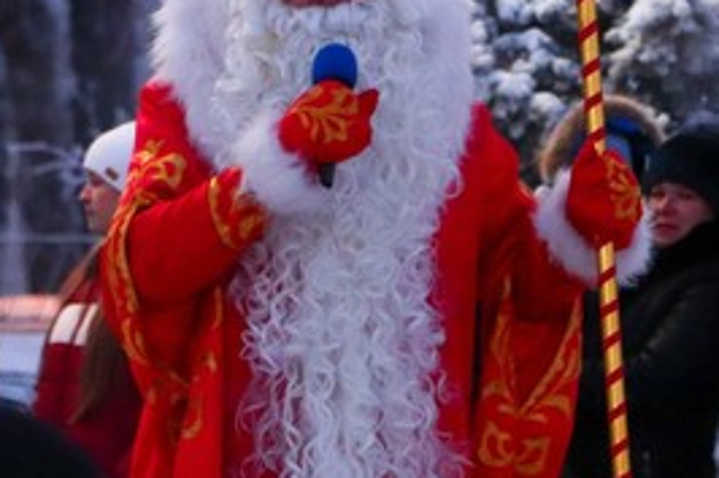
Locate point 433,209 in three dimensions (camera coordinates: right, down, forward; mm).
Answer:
(143, -57, 8083)

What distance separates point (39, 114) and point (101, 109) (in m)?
0.41

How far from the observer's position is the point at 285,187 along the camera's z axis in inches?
296

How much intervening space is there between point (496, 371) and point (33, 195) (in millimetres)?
18787

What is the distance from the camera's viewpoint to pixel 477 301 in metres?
8.25

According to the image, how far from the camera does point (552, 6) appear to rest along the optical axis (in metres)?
12.8

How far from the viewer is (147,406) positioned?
8.16m

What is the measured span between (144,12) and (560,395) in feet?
61.9

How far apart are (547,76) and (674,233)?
2.88 metres

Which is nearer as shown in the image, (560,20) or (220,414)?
(220,414)

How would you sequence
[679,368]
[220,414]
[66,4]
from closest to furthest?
[220,414] → [679,368] → [66,4]

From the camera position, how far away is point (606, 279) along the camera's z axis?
329 inches

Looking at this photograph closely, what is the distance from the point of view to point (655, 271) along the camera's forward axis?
9.98 m

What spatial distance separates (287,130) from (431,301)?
64 cm

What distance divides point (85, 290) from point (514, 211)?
2.59 metres

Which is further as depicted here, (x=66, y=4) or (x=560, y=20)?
(x=66, y=4)

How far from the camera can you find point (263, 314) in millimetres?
7942

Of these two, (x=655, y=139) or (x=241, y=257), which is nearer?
(x=241, y=257)

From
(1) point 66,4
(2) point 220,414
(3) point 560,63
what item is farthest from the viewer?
(1) point 66,4

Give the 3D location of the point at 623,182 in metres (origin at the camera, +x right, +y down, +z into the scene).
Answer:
(0.50, -0.11, 8.03)

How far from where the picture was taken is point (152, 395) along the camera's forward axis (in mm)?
8049

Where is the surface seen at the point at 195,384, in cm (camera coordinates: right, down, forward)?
(-31, 27, 792)

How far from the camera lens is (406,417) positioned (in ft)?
25.9
